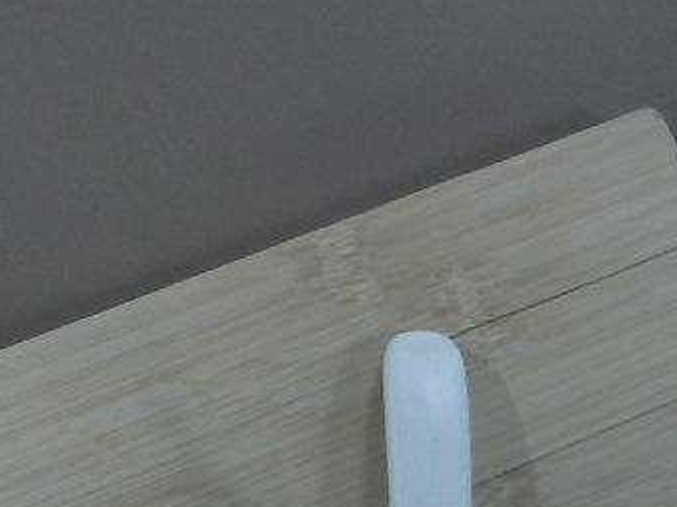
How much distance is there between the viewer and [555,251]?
21.2cm

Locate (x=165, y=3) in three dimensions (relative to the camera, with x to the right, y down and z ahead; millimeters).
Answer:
(-44, -64, 237)

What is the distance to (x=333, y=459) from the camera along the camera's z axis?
200mm

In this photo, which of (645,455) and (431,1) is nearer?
(645,455)

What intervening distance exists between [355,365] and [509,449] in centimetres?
3.8

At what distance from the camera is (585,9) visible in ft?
0.790

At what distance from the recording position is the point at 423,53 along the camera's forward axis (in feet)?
0.776

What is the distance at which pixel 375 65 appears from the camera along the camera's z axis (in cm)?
23.5

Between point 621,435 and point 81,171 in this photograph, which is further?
point 81,171

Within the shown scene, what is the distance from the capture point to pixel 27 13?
0.235 m

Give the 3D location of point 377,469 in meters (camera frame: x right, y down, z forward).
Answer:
(0.008, 0.046, 0.200)

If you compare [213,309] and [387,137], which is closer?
[213,309]

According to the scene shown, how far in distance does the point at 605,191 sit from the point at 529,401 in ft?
0.172

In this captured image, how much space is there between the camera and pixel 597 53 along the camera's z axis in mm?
238

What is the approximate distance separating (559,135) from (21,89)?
0.442ft

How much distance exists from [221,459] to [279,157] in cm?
7.5

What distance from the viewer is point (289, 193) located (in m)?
0.227

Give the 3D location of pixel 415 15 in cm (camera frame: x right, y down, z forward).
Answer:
(2.0, -6.2, 23.9)

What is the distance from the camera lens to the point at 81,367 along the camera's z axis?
0.202 m

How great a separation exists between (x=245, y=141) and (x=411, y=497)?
96mm
